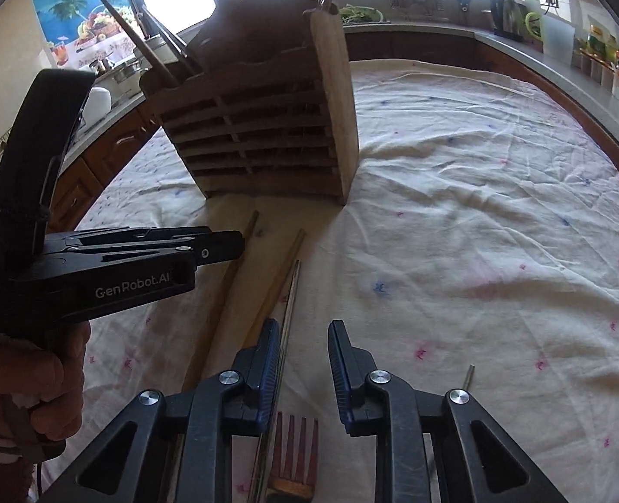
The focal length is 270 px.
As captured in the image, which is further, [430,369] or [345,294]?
[345,294]

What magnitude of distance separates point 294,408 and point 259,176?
0.541 ft

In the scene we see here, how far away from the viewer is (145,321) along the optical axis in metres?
0.164

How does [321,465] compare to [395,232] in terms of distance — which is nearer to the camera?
[321,465]

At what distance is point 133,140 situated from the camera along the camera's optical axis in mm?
907

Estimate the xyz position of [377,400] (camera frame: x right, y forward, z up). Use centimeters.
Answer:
(2.2, 7.3, -4.7)

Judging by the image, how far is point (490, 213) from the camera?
16.1 centimetres

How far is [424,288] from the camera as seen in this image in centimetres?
14.1

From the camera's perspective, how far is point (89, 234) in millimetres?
121

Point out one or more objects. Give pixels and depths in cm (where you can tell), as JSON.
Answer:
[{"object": "thin metal rod", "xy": [469, 375], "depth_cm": 10.5}, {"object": "white cloth", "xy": [469, 204], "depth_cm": 17.1}, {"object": "metal chopstick", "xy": [289, 307], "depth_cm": 15.1}, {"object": "fork", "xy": [291, 488]}]

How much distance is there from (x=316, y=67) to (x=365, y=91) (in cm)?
26.3

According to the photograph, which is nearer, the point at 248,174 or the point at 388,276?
the point at 388,276

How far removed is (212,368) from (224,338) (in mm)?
20

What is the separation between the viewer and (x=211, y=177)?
0.218m

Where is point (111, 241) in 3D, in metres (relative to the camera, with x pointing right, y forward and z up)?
(-0.125, 0.136, 0.007)

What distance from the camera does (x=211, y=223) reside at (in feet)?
0.699

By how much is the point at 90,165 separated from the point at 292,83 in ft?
3.441

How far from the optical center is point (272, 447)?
0.337ft
